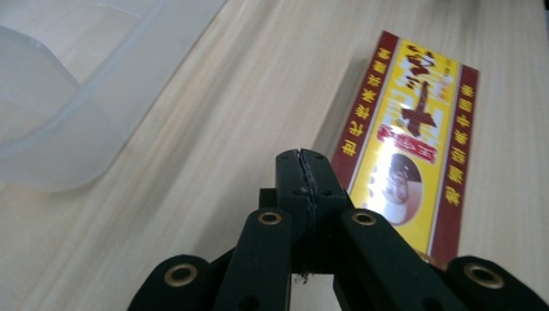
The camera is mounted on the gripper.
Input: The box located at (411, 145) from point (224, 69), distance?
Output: about 10.7 centimetres
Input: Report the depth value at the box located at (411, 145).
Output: about 12.5 centimetres
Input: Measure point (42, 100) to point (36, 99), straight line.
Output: about 0.2 centimetres
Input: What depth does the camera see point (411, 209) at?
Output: about 11.2 centimetres
